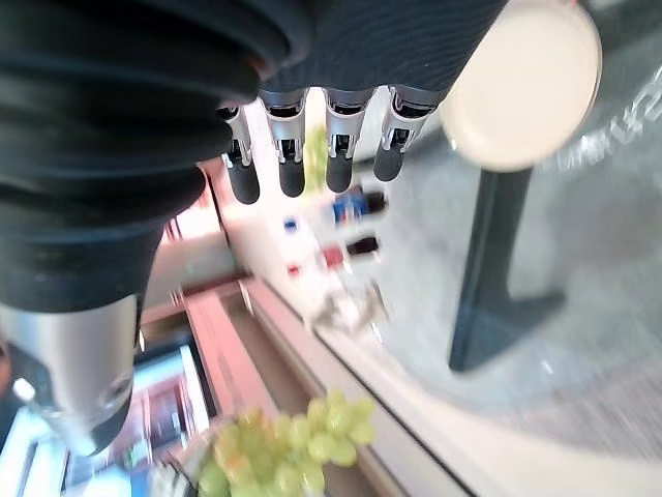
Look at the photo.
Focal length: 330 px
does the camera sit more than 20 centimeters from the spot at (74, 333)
no
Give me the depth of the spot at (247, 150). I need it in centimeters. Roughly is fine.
17 centimeters
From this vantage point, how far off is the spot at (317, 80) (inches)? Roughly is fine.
3 inches
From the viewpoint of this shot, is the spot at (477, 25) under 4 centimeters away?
no
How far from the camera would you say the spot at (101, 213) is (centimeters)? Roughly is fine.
5 centimeters
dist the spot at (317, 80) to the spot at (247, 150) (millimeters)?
97 millimeters
